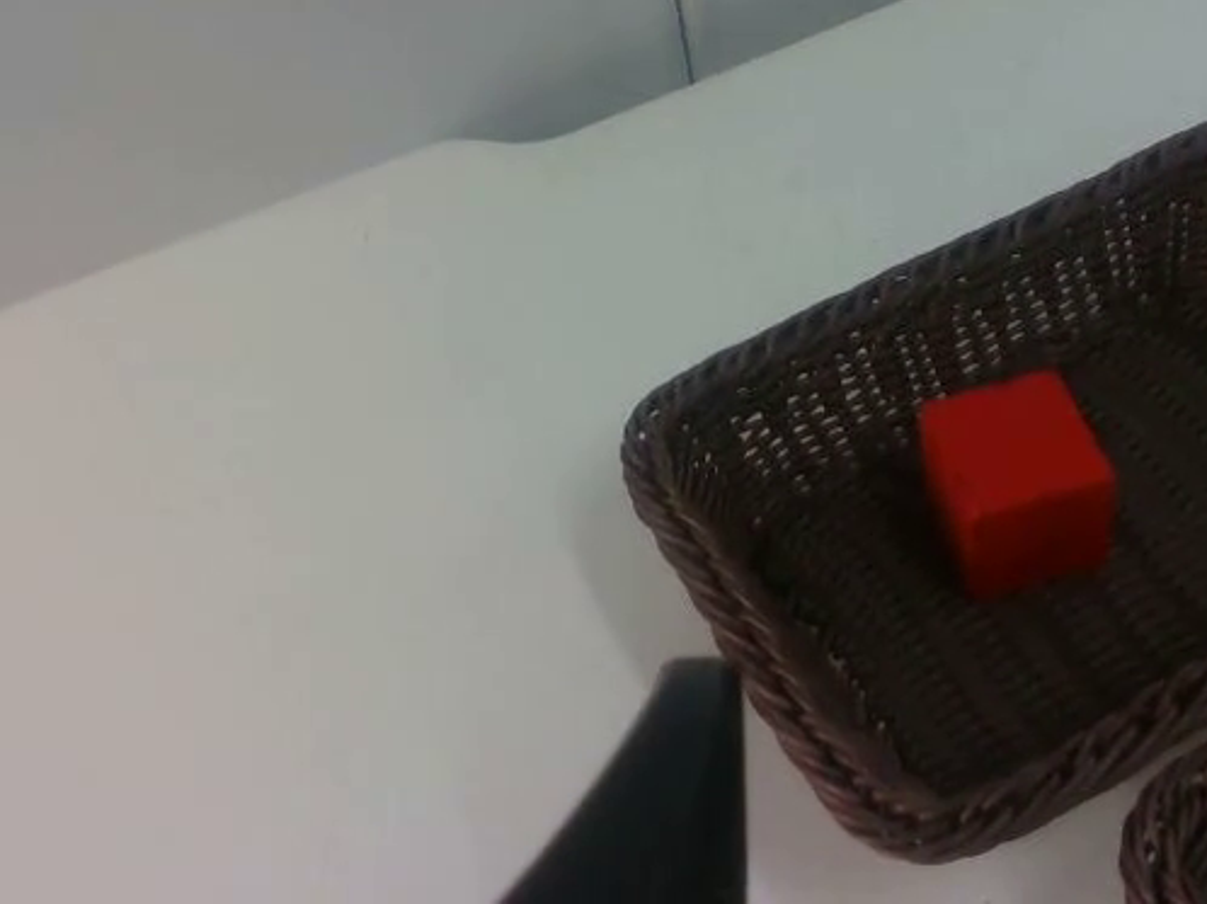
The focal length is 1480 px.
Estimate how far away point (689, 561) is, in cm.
46.2
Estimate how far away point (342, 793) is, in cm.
49.5
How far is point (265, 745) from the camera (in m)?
0.508
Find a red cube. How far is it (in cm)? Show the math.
Position in the image: (1021, 478)
Edge pixels: (996, 385), (1047, 578)
Apparent size = √((1047 - 996)² + (578 - 385)²) = 200 px
Real size ≈ 6.7 cm
Distance from the camera = focal length · real size / apparent size = 1480 · 6.7 / 200 = 49.6 cm
